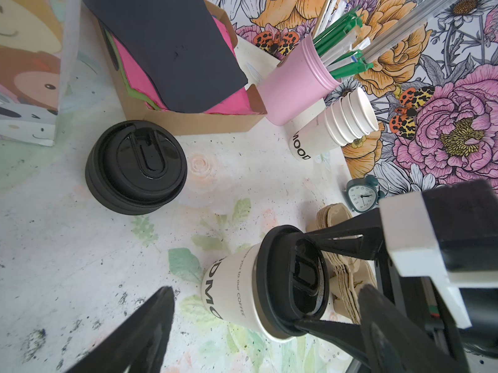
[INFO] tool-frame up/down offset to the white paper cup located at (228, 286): 3.4in down
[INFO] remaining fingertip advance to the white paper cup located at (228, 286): 2.9in
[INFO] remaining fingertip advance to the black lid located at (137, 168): 4.6in
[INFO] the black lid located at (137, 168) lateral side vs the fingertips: left
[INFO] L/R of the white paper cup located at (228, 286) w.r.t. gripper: left
